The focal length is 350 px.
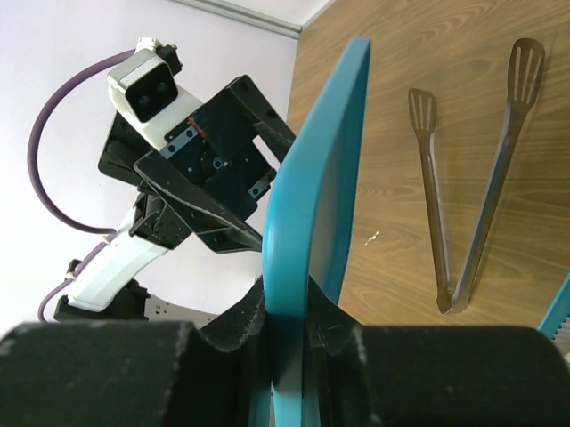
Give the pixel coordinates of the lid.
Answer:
[316, 178]

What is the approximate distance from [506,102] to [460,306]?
204 mm

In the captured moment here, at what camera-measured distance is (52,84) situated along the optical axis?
755 millimetres

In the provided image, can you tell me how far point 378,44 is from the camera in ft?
1.706

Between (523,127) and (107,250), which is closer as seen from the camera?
(523,127)

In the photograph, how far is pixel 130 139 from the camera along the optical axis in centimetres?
35.4

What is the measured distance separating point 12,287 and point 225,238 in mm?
786

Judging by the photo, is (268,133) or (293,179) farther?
(268,133)

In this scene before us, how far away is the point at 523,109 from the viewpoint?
0.310 metres

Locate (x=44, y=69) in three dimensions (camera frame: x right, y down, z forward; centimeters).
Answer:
(-53.0, -31.6, 74.5)

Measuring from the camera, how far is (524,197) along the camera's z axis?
1.005ft

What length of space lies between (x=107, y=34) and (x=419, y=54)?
27.45 inches

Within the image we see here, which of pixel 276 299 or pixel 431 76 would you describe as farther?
pixel 431 76

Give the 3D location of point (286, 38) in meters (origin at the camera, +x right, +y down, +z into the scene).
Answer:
(-0.007, -0.468, 0.916)

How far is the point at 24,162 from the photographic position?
758mm

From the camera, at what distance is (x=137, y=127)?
0.971 feet

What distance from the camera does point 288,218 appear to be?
3.73 inches

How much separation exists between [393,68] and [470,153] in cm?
19.4
